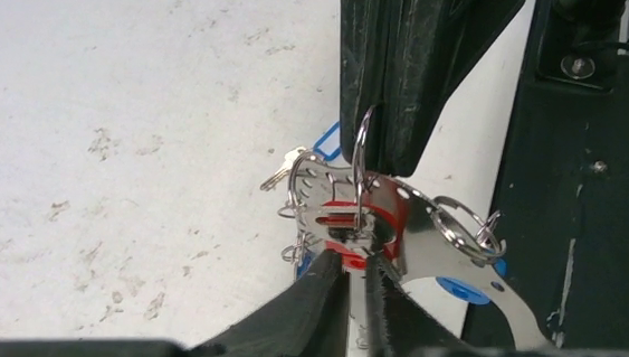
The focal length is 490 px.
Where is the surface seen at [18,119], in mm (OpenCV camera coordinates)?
(-278, -55, 493)

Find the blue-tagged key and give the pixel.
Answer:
(461, 289)

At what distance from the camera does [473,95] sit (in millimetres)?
435

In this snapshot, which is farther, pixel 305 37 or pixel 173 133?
pixel 305 37

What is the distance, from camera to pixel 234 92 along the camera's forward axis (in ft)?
1.56

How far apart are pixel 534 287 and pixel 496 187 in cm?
8.9

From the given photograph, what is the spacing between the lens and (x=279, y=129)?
1.464ft

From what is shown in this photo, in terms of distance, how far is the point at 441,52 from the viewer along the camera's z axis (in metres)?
0.11

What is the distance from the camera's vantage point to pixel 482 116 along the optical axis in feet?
1.39

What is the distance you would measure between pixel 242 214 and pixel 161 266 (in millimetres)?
75

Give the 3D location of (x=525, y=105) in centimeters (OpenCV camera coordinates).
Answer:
(19.0, -6.6, 42.0)

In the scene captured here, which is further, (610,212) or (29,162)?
(29,162)

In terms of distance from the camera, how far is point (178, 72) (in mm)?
497

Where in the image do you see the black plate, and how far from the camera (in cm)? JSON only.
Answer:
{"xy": [592, 222], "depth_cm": 35.7}

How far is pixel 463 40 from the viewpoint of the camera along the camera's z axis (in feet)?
0.44

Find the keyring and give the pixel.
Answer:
[360,149]

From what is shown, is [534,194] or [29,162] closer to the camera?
[534,194]

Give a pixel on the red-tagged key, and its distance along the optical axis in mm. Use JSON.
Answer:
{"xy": [382, 224], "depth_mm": 130}

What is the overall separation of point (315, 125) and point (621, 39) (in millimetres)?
310

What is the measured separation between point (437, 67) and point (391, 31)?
14 millimetres

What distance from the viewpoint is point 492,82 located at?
17.33 inches
